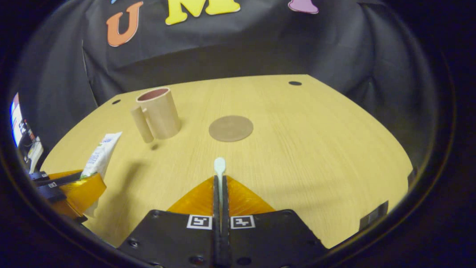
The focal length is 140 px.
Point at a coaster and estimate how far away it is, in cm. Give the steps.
Position in the image: (231, 128)
Edges: (208, 128), (253, 128)
Span in the image = 253 - 208 = 45 px
Actual span ~ 9.5 cm
Distance = focal length * actual span / span in the image = 140 * 9.5 / 45 = 29.6 cm
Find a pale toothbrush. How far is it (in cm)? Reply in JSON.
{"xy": [219, 169], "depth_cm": 14.0}
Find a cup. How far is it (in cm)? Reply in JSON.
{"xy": [157, 114], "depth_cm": 26.5}
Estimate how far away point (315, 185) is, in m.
0.15
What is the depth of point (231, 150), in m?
0.24
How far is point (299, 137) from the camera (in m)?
0.25
